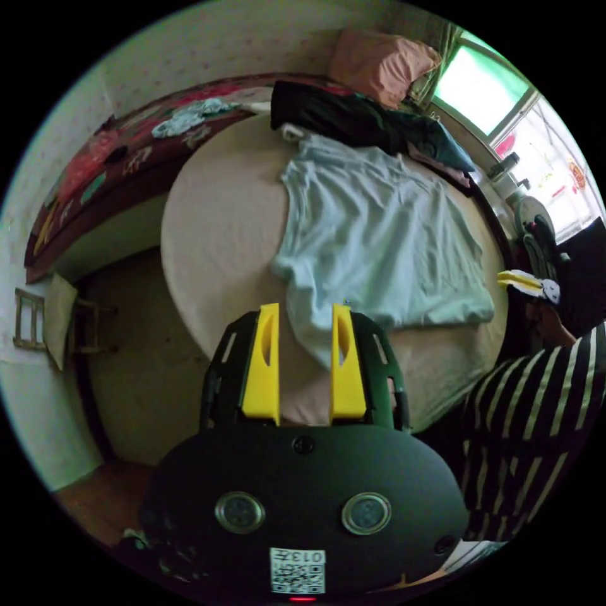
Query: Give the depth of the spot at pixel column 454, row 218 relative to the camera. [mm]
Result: ~348 mm.
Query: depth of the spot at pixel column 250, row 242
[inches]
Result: ~9.4 in.
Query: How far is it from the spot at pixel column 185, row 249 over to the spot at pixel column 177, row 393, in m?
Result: ~0.943 m.
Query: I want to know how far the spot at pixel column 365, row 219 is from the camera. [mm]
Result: ~281 mm.
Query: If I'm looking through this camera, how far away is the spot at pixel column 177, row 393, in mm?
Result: ~759 mm.
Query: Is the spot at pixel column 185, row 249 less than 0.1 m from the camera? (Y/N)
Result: N.
